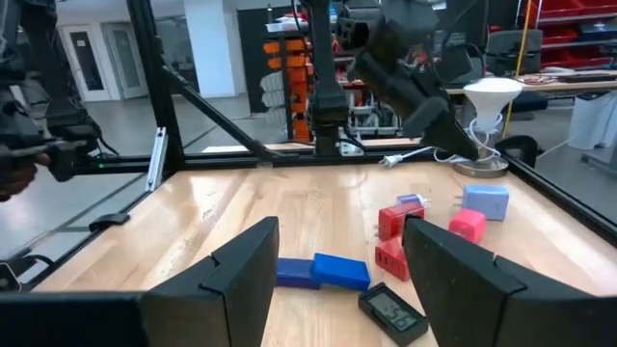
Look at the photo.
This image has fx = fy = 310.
The separation between the fingertips and the red block near (468, 223) measures 34 centimetres.
